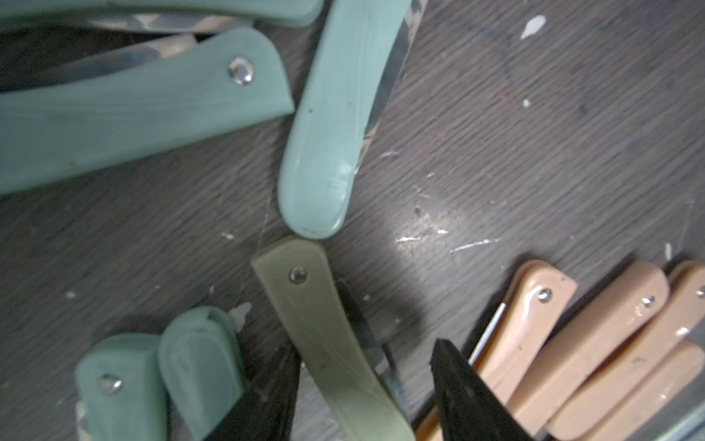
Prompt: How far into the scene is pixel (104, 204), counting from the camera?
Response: Its depth is about 7.8cm.

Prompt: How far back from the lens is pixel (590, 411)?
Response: About 11.5cm from the camera.

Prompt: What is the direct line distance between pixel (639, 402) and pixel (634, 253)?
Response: The distance is about 6.5cm.

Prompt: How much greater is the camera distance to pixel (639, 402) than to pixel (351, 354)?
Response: Something like 2.7cm.

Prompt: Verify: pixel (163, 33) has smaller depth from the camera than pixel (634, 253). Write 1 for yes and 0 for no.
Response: 1

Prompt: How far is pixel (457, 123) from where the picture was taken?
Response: It's roughly 8.6cm from the lens.

